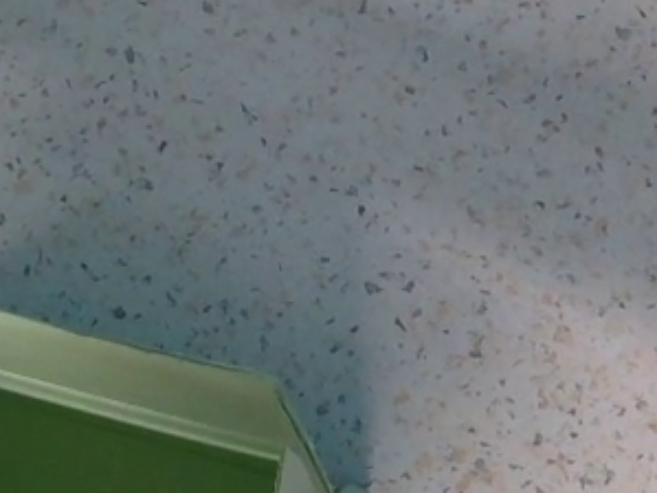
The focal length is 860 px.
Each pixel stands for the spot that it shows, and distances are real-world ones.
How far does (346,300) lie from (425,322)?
2.2cm

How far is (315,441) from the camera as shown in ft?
0.751

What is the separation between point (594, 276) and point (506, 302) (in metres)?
0.023

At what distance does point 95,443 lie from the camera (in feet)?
0.732

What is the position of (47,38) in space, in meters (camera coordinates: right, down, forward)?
(-0.084, -0.062, 0.253)

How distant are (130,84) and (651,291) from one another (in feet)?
0.503

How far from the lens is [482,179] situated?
22.9 cm

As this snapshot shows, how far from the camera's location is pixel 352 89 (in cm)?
23.7

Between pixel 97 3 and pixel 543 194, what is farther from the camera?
pixel 97 3

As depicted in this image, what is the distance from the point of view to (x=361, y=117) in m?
0.236

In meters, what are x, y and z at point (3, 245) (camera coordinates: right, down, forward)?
(-0.094, 0.000, 0.248)

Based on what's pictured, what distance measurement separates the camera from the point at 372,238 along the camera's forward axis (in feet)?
0.761

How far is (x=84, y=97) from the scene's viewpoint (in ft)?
0.816

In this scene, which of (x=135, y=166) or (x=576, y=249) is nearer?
(x=576, y=249)

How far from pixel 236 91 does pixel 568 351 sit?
0.374 feet

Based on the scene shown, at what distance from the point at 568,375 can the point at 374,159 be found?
0.075 m

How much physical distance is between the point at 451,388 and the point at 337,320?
0.114ft

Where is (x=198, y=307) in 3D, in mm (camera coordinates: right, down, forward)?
(-36, 16, 237)

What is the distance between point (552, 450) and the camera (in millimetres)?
220

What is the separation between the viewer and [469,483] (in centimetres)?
22.2
